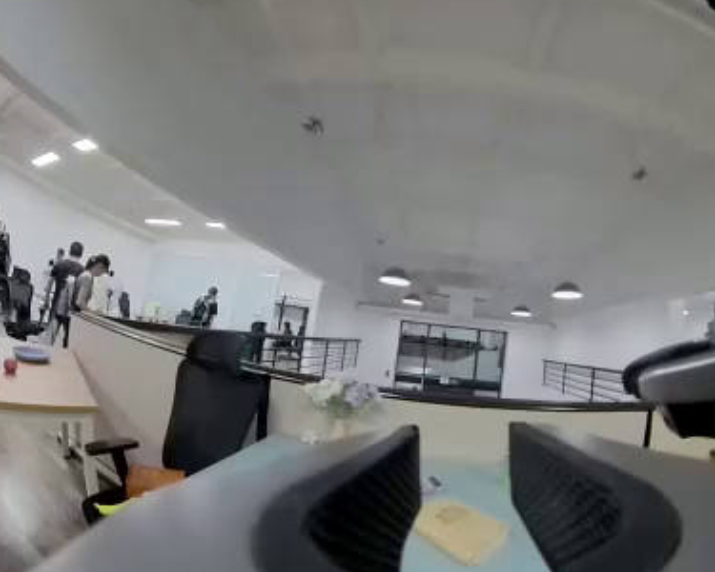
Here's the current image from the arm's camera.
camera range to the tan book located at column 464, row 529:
0.53 meters
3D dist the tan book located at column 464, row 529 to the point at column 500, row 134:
2.98 meters
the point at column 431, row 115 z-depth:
2.46 meters
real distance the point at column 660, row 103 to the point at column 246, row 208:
4.22 meters
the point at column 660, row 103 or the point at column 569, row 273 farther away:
The point at column 569, row 273
